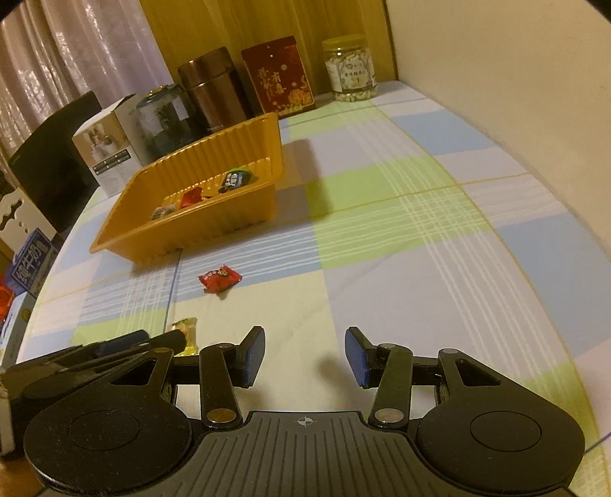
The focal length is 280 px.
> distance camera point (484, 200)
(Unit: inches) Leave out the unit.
10.3
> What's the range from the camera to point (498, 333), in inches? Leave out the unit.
6.9
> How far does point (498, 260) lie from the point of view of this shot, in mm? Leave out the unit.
213
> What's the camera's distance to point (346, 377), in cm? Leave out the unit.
19.1
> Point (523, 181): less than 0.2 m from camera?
no
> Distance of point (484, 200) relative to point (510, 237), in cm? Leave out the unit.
5.8
